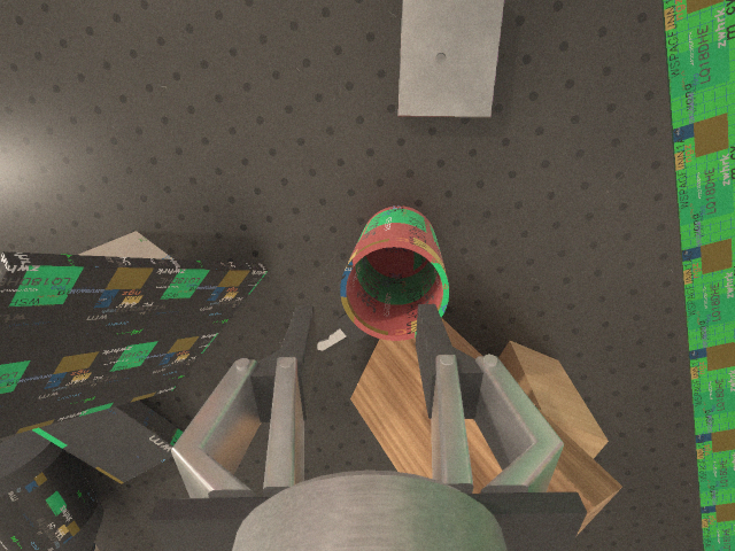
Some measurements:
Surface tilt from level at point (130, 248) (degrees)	90
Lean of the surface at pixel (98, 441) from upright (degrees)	80
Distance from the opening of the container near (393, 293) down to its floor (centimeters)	8.6
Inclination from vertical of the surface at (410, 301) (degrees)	1
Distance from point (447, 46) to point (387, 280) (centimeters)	14.3
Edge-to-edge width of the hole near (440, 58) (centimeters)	0.6
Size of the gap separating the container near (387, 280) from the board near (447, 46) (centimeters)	5.6
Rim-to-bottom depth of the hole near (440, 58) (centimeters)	0.3
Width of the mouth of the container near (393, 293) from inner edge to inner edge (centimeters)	4.8
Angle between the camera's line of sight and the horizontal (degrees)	68
